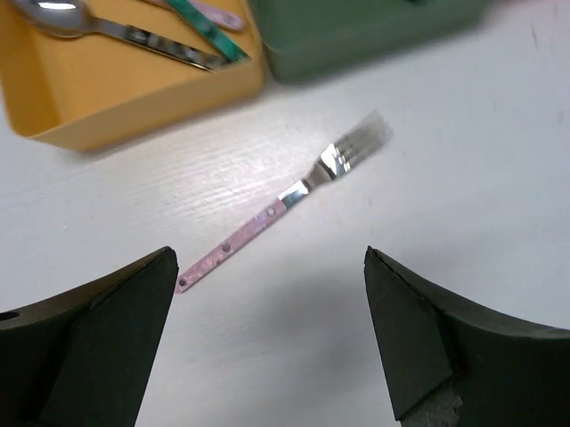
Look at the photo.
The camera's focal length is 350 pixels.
Input: Is the gripper currently to the right of the fork at 372,132, so that it must move left? Answer yes or no.
Output: No.
Input: Is the pink-handled knife at 226,20 within 1.8 cm of the gripper's line of approach? Answer yes or no.
Output: No.
Input: In the direction the gripper is pointing, how far off is the pink-handled knife at 226,20, in centimeters?
Output: 21.9 cm.
Input: Report the distance the fork at 372,132 lies ahead of the fingertips along the gripper's heading. (in centimeters)
Output: 15.2 cm.
Input: Should the TCP slide left or right to align with the silver utensil at 62,18?
Output: Left.
Input: Suppose you drive the end effector forward by 10 cm. Would you still come up short of the silver utensil at 62,18? Answer yes or no.
Output: Yes.
